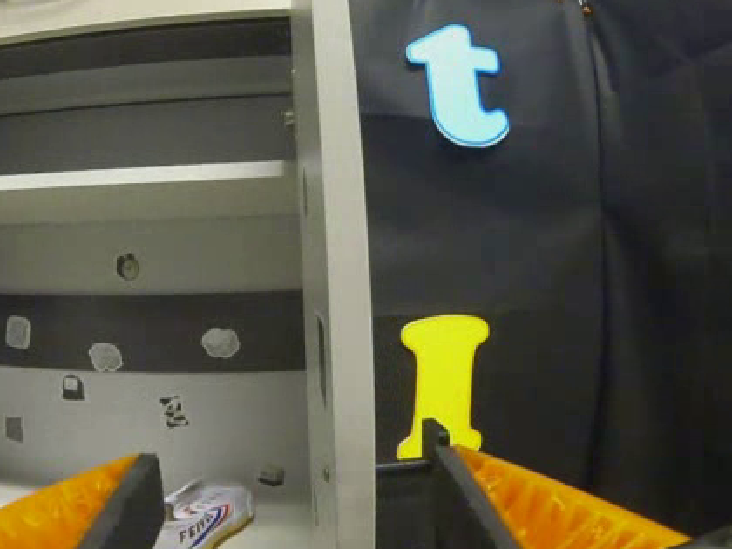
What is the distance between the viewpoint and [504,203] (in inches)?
39.72

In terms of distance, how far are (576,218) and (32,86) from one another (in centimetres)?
95.0

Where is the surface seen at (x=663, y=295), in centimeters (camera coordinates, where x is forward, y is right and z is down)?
(91.7, 54.2, 5.9)

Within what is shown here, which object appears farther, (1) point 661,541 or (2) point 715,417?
(2) point 715,417

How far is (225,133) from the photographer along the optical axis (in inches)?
27.33

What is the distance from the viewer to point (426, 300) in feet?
3.225

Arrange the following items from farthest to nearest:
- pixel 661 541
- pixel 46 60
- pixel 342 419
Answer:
pixel 46 60
pixel 342 419
pixel 661 541

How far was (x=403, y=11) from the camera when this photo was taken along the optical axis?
39.44 inches

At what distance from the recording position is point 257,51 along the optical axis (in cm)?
52.6

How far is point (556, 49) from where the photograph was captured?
105.8 centimetres

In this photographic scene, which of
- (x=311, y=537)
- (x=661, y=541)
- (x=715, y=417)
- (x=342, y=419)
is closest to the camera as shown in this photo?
(x=661, y=541)

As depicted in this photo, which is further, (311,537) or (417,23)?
(417,23)

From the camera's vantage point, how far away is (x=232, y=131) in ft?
2.283

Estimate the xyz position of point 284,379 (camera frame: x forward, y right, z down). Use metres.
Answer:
(0.705, -0.101, 0.155)

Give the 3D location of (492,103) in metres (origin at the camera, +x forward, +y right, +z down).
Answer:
(1.016, 0.253, -0.365)

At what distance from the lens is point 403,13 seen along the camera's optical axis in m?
1.001

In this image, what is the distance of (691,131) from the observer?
0.845 metres

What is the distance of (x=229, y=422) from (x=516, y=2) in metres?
1.089

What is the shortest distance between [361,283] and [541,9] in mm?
1163

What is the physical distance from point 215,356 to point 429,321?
42.1 centimetres

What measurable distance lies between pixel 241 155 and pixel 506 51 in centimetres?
66.1

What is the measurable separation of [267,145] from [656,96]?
2.446ft

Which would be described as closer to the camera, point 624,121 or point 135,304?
point 135,304
